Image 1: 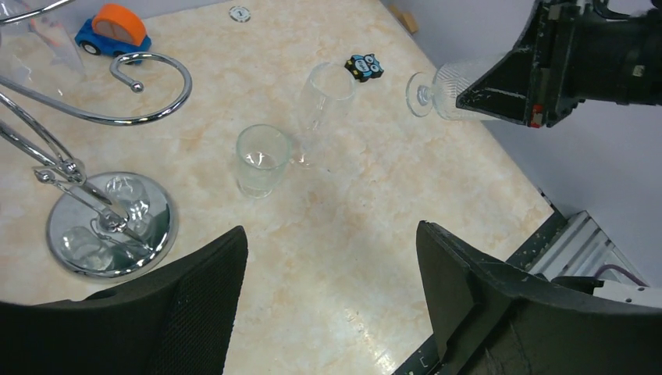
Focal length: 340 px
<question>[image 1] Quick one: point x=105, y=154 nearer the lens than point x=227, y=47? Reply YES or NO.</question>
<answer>YES</answer>
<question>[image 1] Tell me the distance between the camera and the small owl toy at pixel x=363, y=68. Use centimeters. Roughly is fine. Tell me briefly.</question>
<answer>Approximately 67 centimeters.</answer>
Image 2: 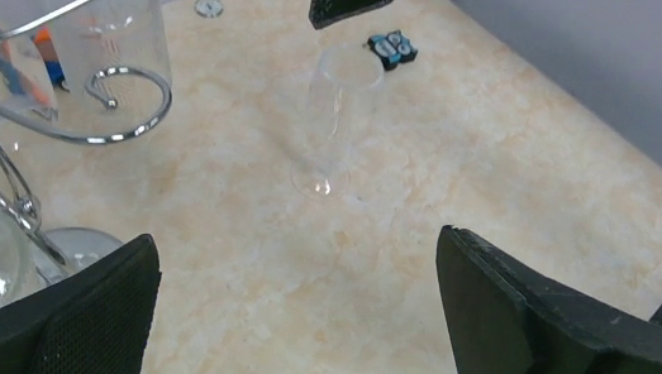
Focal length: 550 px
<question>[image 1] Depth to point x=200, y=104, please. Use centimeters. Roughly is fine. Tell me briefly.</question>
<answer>Maybe 55 centimeters.</answer>
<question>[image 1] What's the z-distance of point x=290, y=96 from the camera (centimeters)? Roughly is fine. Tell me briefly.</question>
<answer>Maybe 61 centimeters.</answer>
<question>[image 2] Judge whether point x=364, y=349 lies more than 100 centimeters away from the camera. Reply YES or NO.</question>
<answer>NO</answer>
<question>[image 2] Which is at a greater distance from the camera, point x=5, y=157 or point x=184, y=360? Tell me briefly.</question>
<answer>Point x=184, y=360 is the more distant one.</answer>
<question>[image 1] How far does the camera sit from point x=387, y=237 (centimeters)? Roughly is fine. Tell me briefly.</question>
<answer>Roughly 55 centimeters.</answer>
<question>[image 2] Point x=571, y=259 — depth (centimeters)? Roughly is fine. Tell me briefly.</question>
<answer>Point x=571, y=259 sits about 64 centimeters away.</answer>
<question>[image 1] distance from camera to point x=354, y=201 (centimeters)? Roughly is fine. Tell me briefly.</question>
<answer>The camera is 56 centimeters from point x=354, y=201.</answer>
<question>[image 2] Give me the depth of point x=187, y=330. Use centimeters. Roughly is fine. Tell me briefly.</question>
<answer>Somewhere near 52 centimeters.</answer>
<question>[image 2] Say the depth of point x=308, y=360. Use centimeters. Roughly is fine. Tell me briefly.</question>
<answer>It's about 52 centimeters away.</answer>
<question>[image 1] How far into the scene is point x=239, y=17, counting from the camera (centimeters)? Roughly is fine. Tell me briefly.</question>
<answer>Approximately 65 centimeters.</answer>
